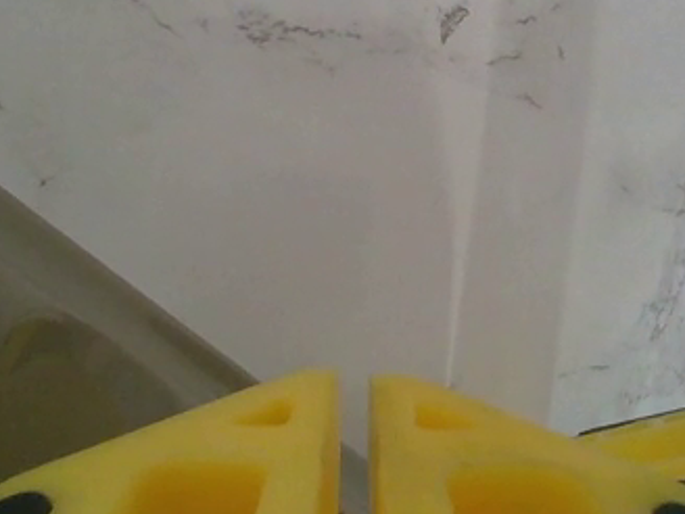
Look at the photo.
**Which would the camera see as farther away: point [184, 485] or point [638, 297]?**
Point [638, 297]

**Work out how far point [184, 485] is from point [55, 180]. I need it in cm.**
5.3 centimeters

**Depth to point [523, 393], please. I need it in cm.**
18.7 centimeters

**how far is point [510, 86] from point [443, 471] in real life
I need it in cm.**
14.0 centimeters

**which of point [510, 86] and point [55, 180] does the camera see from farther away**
Point [510, 86]

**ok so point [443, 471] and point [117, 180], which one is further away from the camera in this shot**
Point [117, 180]

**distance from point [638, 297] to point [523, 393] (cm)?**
6.6 centimeters

